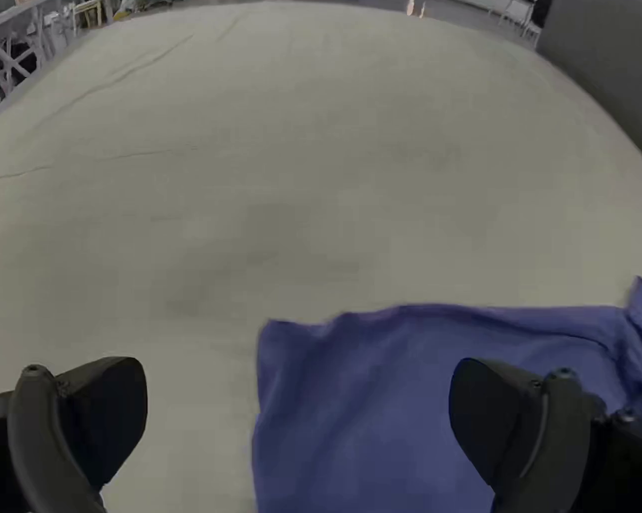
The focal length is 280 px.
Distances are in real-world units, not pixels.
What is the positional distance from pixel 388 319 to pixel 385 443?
0.295 ft

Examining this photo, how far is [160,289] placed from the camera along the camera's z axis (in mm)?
204

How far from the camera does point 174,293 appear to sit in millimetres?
204

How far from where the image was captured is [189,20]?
0.581 m

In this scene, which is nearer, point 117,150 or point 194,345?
point 194,345

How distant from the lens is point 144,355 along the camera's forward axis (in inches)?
6.99

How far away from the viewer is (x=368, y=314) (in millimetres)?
210

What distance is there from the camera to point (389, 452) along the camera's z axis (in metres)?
0.164

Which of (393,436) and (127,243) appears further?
(127,243)

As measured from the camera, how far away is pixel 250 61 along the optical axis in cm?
41.4

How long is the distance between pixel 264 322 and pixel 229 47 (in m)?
0.549

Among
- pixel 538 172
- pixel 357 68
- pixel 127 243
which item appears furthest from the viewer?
pixel 357 68

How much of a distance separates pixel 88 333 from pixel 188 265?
106 mm

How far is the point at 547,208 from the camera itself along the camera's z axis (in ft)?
0.972

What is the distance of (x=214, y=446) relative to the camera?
0.156m

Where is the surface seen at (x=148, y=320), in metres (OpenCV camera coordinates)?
(-0.130, 0.053, 0.191)

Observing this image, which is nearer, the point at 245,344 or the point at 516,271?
the point at 245,344

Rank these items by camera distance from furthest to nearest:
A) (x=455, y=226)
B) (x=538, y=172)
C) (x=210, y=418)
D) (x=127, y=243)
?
(x=538, y=172) → (x=455, y=226) → (x=127, y=243) → (x=210, y=418)

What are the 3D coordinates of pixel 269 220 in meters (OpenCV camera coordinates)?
(-0.046, -0.031, 0.247)

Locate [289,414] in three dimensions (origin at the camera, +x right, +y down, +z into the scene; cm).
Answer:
(-1.8, 10.3, 16.8)

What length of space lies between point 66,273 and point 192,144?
199 mm

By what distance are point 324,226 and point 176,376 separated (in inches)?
6.73

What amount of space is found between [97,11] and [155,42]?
412.7 centimetres
